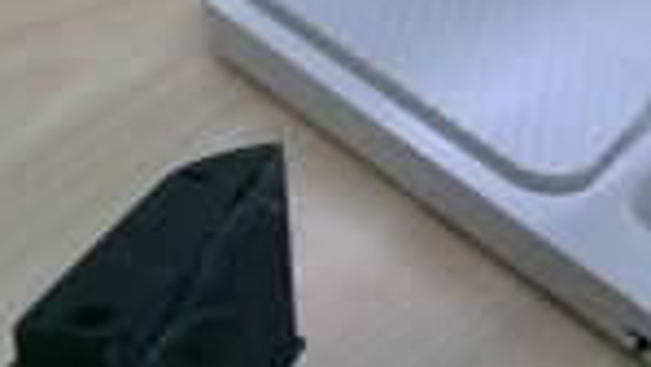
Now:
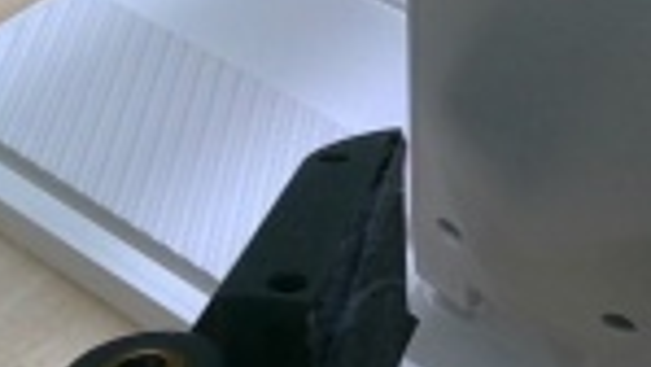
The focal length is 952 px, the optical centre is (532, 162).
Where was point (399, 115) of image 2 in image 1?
[628, 26]
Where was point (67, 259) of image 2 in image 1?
[340, 117]
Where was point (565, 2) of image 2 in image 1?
out of view
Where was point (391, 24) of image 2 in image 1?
out of view
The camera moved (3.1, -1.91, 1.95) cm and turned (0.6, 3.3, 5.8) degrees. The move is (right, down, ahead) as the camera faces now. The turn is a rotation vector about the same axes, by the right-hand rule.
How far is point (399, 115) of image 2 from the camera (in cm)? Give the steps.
In image 1: (628, 26)
Lens distortion: small
Corrected for the turn = (628, 26) rotated by (-0.6, -3.3, -5.8) degrees = (559, 30)
Parallax in x = 559 - 399 = 160 px
Pixels from centre = 559 - 532 = 27 px
Depth = (focal length × move right - pixels from centre × move ahead) / parallax = (952 × 3.1 - 27 × 1.95) / 160 = (2951.2 - 52.65) / 160 = 2898.55 / 160 = 18.1 cm
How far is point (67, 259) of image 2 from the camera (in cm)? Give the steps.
In image 1: (340, 117)
Lens distortion: small
Corrected for the turn = (340, 117) rotated by (-0.6, -3.3, -5.8) degrees = (279, 149)
Parallax in x = 279 - 67 = 212 px
Pixels from centre = 279 - 532 = -253 px
Depth = (focal length × move right - pixels from centre × move ahead) / parallax = (952 × 3.1 - (-253) × 1.95) / 212 = (2951.2 - (-493.35)) / 212 = 3444.55 / 212 = 16.2 cm
